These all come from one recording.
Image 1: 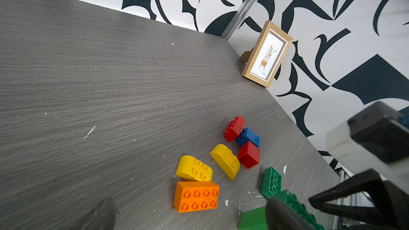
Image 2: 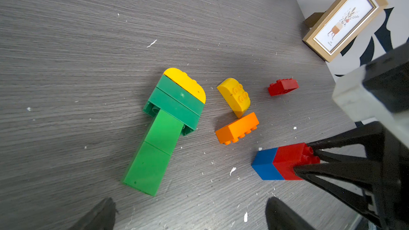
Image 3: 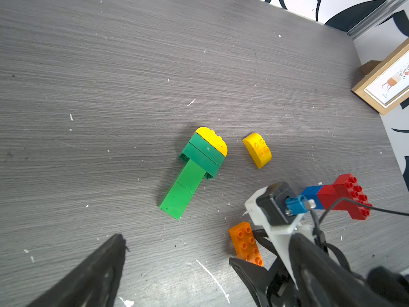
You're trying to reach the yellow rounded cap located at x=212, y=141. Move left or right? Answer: right
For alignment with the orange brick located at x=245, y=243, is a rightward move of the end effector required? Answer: yes
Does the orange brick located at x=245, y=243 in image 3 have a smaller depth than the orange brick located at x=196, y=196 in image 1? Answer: no
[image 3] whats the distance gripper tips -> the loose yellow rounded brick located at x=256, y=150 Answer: 25.4 centimetres
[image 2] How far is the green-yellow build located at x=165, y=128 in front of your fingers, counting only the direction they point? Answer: 8.2 centimetres
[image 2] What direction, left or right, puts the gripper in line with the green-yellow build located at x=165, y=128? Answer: left
